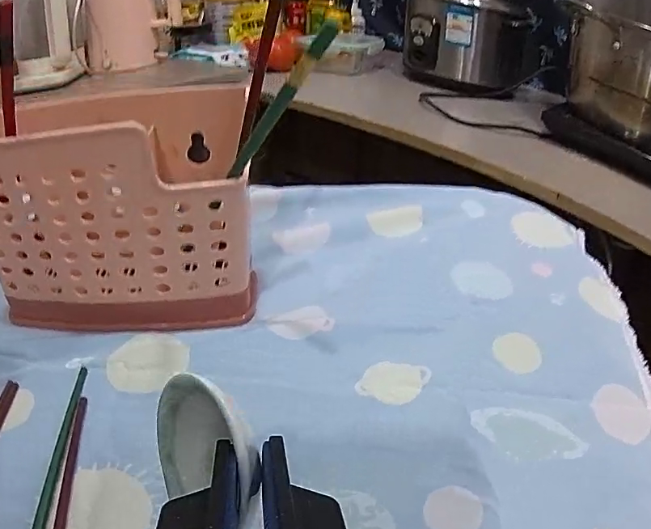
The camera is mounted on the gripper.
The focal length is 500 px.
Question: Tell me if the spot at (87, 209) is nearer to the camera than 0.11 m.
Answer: no

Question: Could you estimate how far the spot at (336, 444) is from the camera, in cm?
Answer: 25 cm

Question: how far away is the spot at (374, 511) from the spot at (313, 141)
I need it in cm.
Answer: 81 cm

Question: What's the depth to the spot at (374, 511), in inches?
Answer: 9 in

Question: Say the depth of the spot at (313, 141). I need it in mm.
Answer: 941 mm

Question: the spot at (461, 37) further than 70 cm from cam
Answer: yes

